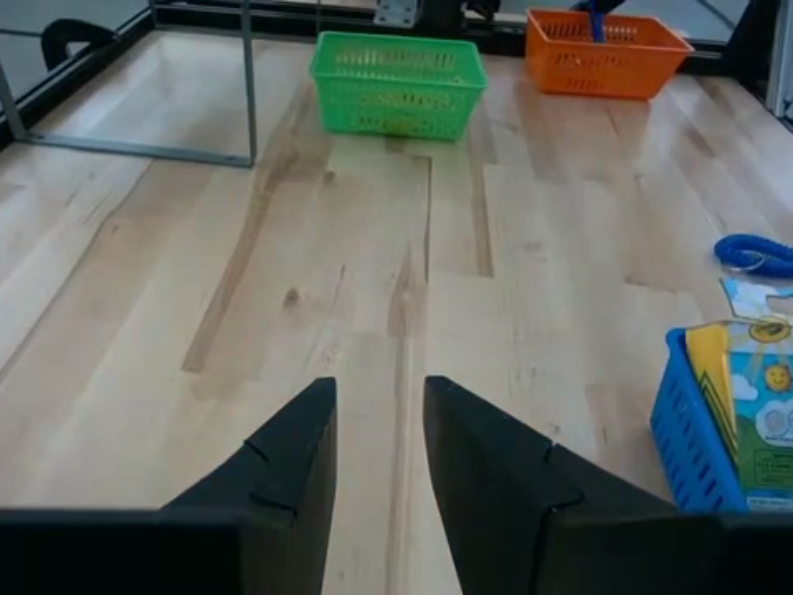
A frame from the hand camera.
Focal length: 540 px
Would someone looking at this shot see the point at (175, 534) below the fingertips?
yes
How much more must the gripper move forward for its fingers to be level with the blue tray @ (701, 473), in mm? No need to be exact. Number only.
82
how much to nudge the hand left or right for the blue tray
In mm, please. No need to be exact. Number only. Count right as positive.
138
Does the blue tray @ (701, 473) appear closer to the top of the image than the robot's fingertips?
no
